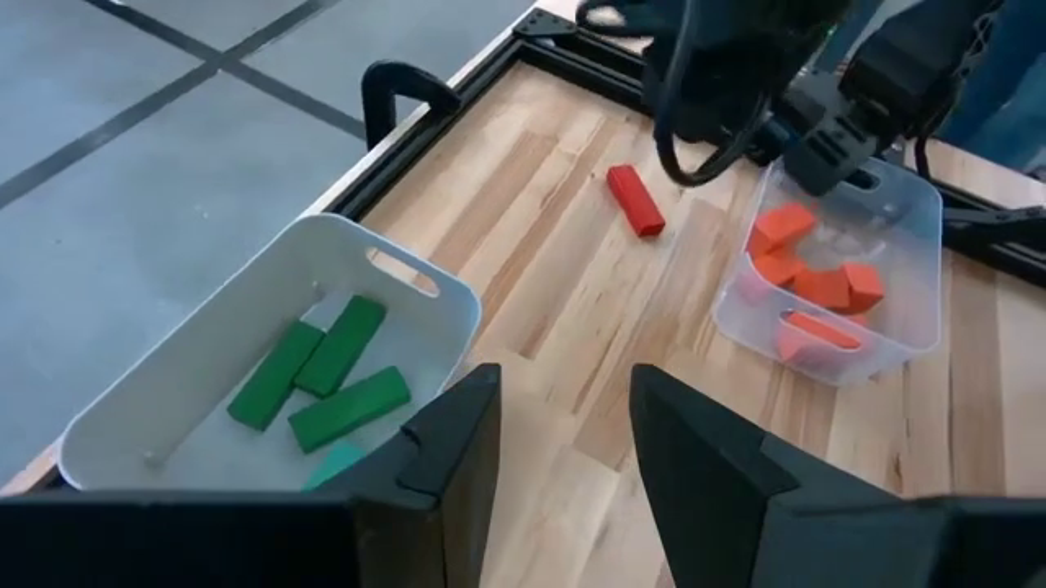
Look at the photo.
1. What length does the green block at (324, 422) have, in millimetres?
roughly 74 millimetres
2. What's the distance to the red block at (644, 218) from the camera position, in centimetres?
roughly 47.3 centimetres
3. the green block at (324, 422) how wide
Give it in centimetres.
roughly 2.7 centimetres
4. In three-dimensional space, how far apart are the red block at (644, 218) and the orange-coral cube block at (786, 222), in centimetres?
roughly 12.5 centimetres
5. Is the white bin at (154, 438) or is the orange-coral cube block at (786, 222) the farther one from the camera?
the orange-coral cube block
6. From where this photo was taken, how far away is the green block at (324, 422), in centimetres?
roughly 33.5 centimetres
